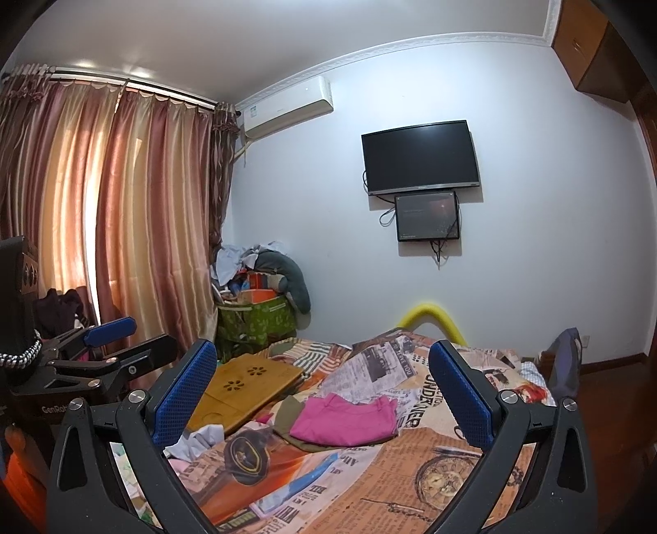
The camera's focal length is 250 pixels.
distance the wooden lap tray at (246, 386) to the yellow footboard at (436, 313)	1.2 meters.
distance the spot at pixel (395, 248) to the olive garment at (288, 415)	1.3 meters.
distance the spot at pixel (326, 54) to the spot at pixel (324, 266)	1.8 meters.
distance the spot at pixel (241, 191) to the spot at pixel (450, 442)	2.4 meters.
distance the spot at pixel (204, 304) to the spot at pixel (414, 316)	1.5 meters.
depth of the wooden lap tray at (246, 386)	0.8 meters.
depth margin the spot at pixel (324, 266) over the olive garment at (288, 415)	1.3 meters.
